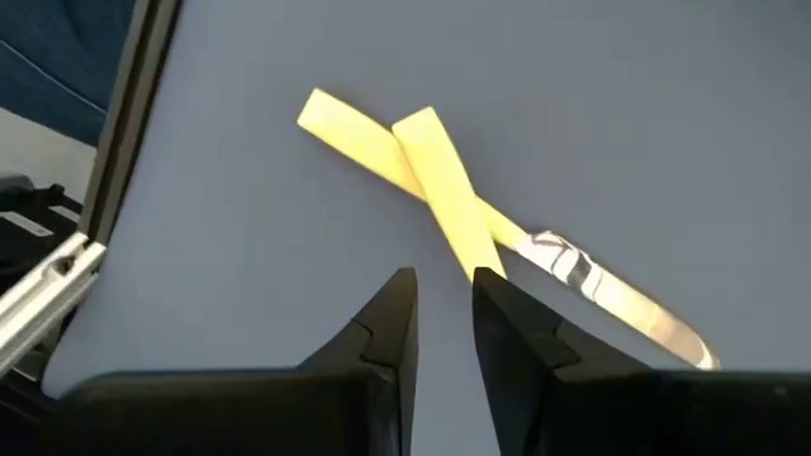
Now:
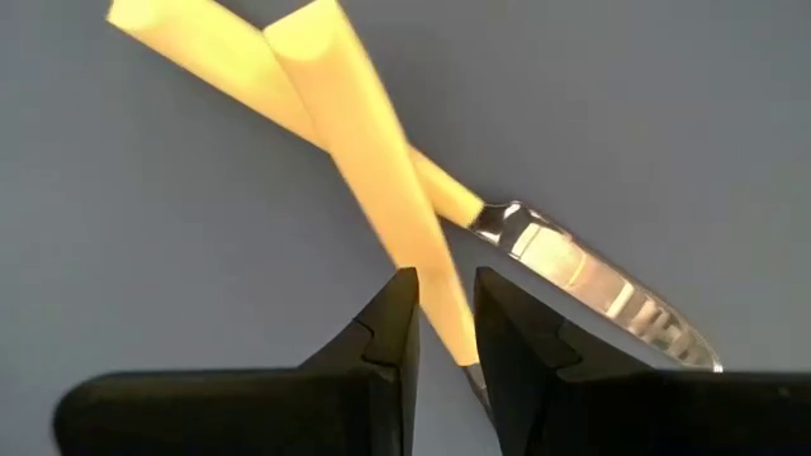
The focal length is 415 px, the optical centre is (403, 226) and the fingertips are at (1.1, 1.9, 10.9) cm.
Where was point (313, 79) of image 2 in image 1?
[420, 155]
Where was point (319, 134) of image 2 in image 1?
[422, 191]
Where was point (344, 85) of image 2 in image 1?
[438, 158]
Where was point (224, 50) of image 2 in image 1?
[365, 141]
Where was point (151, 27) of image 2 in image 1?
[321, 125]
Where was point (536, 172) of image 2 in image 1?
[567, 209]
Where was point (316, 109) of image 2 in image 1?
[420, 175]
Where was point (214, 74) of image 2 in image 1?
[354, 153]
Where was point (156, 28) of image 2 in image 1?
[324, 126]
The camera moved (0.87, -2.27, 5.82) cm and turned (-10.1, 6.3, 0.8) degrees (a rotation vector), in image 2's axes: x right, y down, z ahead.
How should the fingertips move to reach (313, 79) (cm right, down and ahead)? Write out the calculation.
Match in image 1: (420, 155)
Lens distortion: small
Without the rotation = (420, 155) rotated by (10.1, -6.3, -0.8) degrees = (372, 76)
Shift in x = 372 - 313 = 59 px
Pixels from centre = 372 - 403 = -31 px
Depth = (focal length * move right - pixels from centre * move ahead) / shift = (415 * 0.87 - (-31) * 5.82) / 59 = (361.05 - (-180.42)) / 59 = 541.47 / 59 = 9.2 cm
Right of the camera = (x - centre x) * depth / focal length = (313 - 403) * 9.2 / 415 = -2.0 cm
Down from the camera = (y - centre y) * depth / focal length = (79 - 226) * 9.2 / 415 = -3.3 cm
From the fingertips = (right, down, depth) - fingertips = (-2.0, -3.3, 9.2) - (1.1, 1.9, 10.9) = (-3.1, -5.2, -1.7) cm
If I closed now, would that point be between the fingertips? no
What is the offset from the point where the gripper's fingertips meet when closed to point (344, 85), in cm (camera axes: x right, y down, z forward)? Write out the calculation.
Match in image 1: (438, 158)
Lens distortion: small
Without the rotation = (438, 158) rotated by (10.1, -6.3, -0.8) degrees = (391, 80)
Shift in x = 391 - 344 = 47 px
Pixels from centre = 391 - 403 = -12 px
Depth = (focal length * move right - pixels from centre * move ahead) / shift = (415 * 0.87 - (-12) * 5.82) / 47 = (361.05 - (-69.84)) / 47 = 430.89 / 47 = 9.2 cm
Right of the camera = (x - centre x) * depth / focal length = (344 - 403) * 9.2 / 415 = -1.3 cm
Down from the camera = (y - centre y) * depth / focal length = (85 - 226) * 9.2 / 415 = -3.1 cm
From the fingertips = (right, down, depth) - fingertips = (-1.3, -3.1, 9.2) - (1.1, 1.9, 10.9) = (-2.4, -5.0, -1.7) cm
If I closed now, would that point be between the fingertips? no
